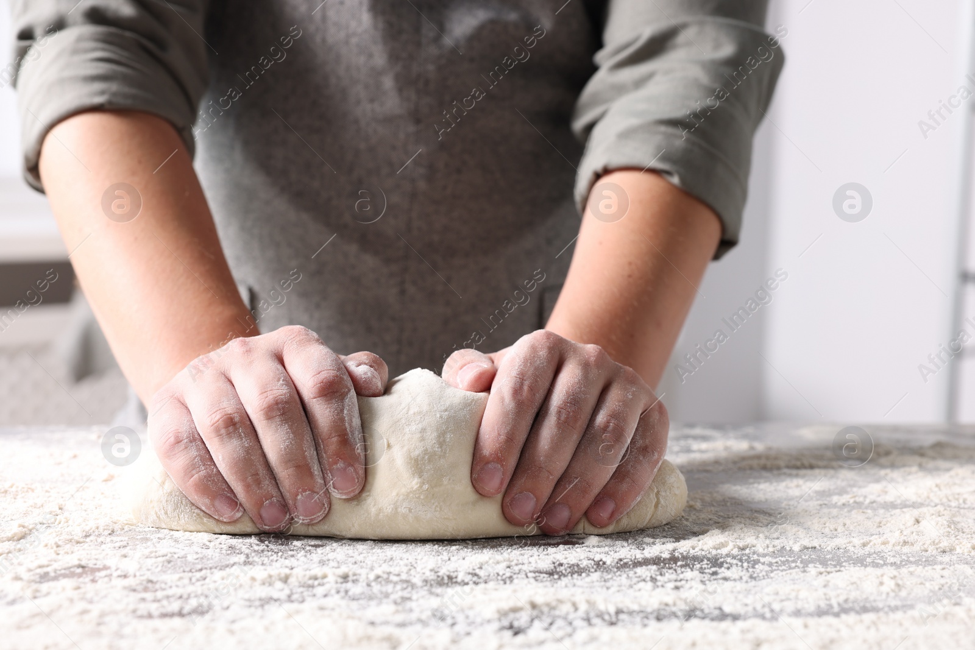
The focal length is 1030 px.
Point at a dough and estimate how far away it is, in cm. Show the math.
Pixel: (404, 477)
Opposite edges: (128, 485), (677, 474)
Apparent size = sqrt((677 - 128)^2 + (485 - 474)^2) = 549 px
Real size: about 28.0 cm
Depth = focal length * real size / apparent size = 1030 * 28.0 / 549 = 52.5 cm
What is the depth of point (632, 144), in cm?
66.5
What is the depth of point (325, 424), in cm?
50.0
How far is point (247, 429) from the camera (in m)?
0.495
